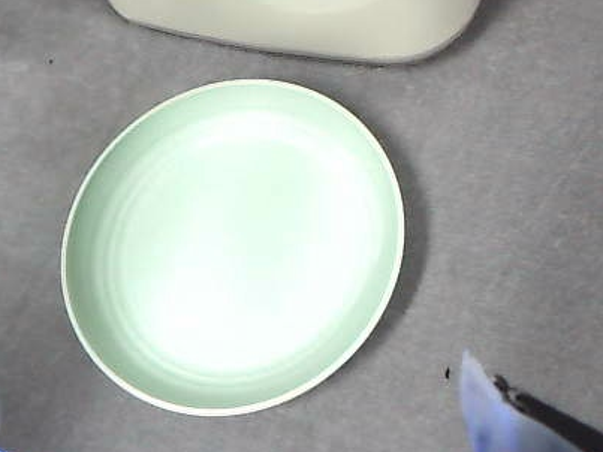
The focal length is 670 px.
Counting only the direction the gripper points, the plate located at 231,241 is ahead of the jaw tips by 25.7cm.
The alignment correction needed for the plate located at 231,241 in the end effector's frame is 0.1cm left and 6.4cm down.
